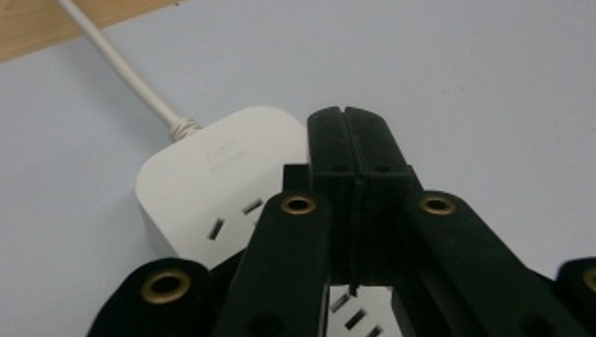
Q1. How long would a straight line from the surface at (373,263) to the power strip at (225,169) be in millimetres? Use a full sentence.
A1. The straight-line distance between the surface at (373,263) and the power strip at (225,169) is 74 mm.

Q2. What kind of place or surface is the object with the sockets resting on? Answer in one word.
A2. Table

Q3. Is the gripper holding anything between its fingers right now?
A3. No, its fingers are closed together with nothing visible between them.

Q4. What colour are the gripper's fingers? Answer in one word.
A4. Black

